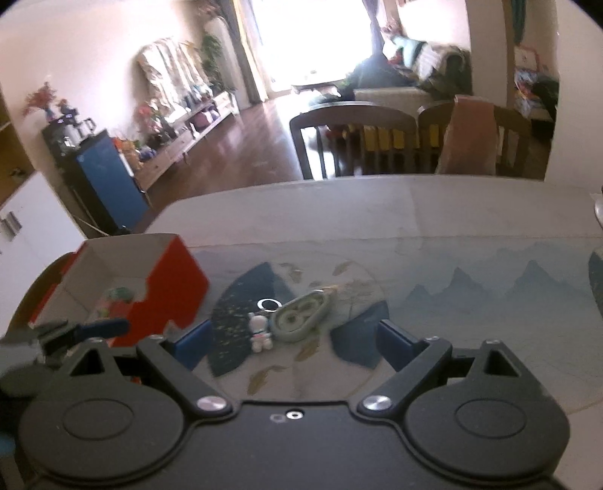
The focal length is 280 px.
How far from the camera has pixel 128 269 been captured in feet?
1.555

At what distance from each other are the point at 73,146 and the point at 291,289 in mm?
2441

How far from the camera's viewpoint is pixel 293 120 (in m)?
0.913

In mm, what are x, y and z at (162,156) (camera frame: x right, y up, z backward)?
(-1381, 1052, -2556)

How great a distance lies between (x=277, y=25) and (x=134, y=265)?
4.809m

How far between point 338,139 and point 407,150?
1.669 metres

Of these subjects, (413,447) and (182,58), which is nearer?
(413,447)

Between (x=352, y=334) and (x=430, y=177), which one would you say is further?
(x=430, y=177)

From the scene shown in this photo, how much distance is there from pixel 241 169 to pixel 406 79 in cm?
166.9

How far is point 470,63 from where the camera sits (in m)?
1.254

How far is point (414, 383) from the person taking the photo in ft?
0.213

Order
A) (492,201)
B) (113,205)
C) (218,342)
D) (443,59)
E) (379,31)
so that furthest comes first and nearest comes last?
(379,31), (113,205), (443,59), (492,201), (218,342)

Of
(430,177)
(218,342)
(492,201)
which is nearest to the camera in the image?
(218,342)

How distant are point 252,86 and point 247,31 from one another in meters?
1.024

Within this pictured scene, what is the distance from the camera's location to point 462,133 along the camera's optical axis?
77.2cm

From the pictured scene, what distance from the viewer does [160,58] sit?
8.258 ft

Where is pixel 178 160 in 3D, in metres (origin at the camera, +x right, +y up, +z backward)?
(-1.450, 1.204, -3.112)

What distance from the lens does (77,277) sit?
424 mm

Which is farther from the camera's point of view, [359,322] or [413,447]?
[359,322]

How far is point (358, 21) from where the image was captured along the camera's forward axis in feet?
10.275

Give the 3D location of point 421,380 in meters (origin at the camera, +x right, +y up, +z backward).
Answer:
(0.034, -0.033, -0.066)

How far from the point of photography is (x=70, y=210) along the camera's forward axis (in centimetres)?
175.8

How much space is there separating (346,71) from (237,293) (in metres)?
3.587
